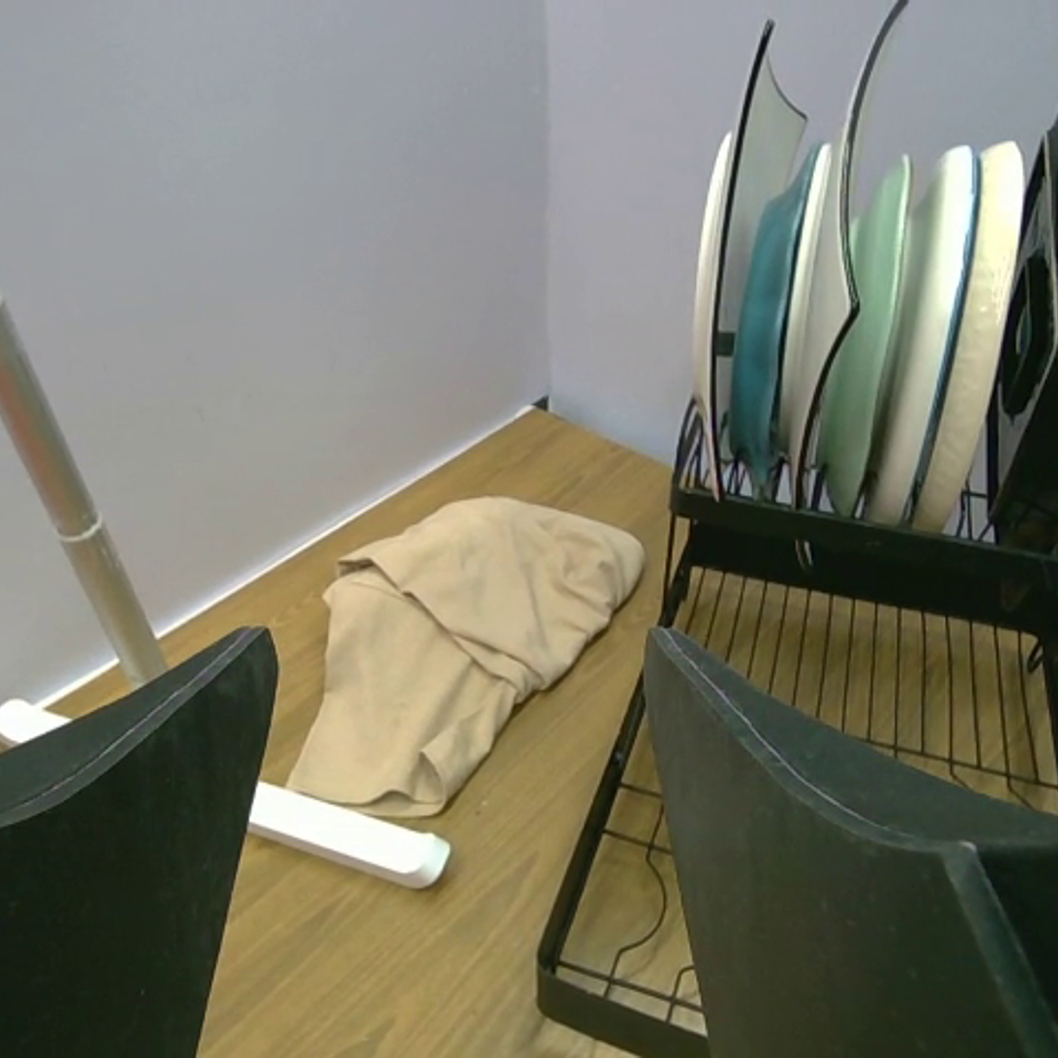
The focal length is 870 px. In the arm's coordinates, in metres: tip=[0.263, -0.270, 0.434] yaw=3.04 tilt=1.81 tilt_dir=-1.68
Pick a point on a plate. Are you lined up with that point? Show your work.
Plate: at (851, 395)
Going straight down, the gripper lands: below the image
Offset right in the image ~ 0.168 m
Offset up in the image ~ 0.253 m
Image right, in the arm's axes = (cos(yaw), sin(yaw)) = (cos(3.04), sin(3.04)) = (-0.995, 0.101)
Image up, in the arm's axes = (-sin(yaw), cos(yaw)) = (-0.101, -0.995)
Move = offset right * image right + offset up * image up = 0.168 * (-0.995, 0.101) + 0.253 * (-0.101, -0.995) = (-0.193, -0.235) m
Target = tip + move = (0.263, -0.270) + (-0.193, -0.235) = (0.070, -0.505) m
Distance to move = sqrt((-0.193)**2 + (-0.235)**2) = 0.304 m
Lined up (within 0.02 m)? 0.304 >= 0.02, so no
